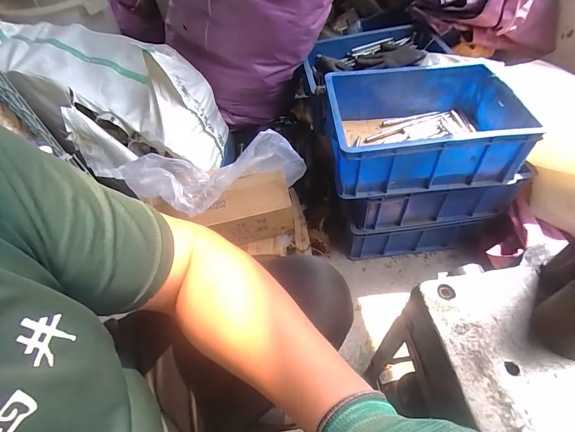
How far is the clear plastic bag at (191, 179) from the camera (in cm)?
72.2
